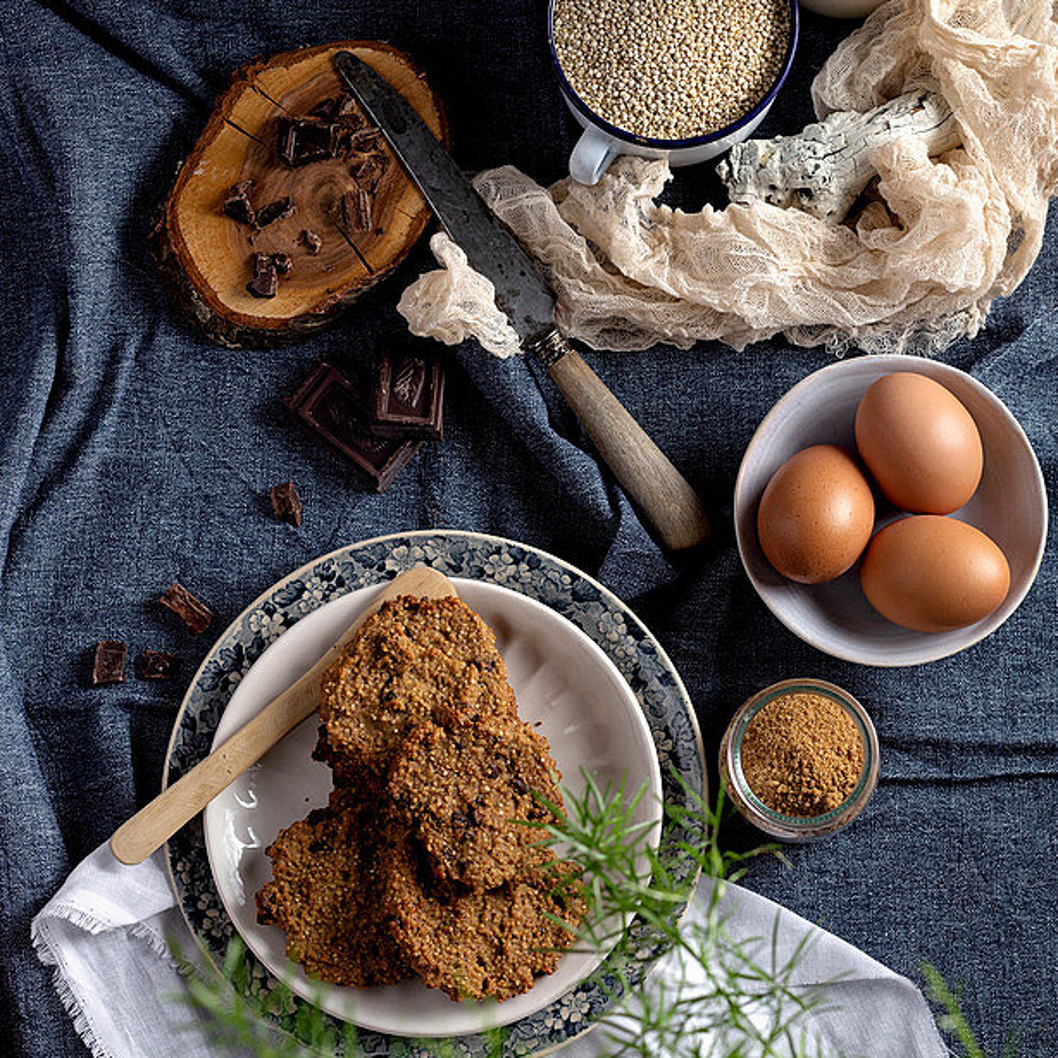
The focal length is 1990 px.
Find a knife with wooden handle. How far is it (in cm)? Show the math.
Location: (531, 311)
Edge pixels: (342, 52), (698, 545)
Span in pixels = sqrt((698 - 342)^2 + (545 - 52)^2) = 608 px
Physical span: about 25.8 cm
Depth = focal length * physical span / span in pixels = 1990 * 25.8 / 608 = 84.4 cm
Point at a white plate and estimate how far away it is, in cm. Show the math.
Location: (302, 784)
Edge pixels: (233, 921), (616, 671)
Span in pixels = sqrt((616 - 233)^2 + (921 - 671)^2) = 457 px
Physical span: about 18.8 cm
Depth = focal length * physical span / span in pixels = 1990 * 18.8 / 457 = 81.9 cm
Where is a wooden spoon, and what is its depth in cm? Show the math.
Location: (252, 736)
Edge pixels: (119, 857), (441, 572)
Span in pixels = sqrt((441 - 119)^2 + (857 - 572)^2) = 430 px
Physical span: about 17.2 cm
Depth = focal length * physical span / span in pixels = 1990 * 17.2 / 430 = 79.6 cm
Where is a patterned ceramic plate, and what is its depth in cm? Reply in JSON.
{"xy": [507, 578], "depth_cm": 83.1}
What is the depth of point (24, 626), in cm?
84.3
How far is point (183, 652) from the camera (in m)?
0.846
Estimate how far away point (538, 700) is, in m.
0.837
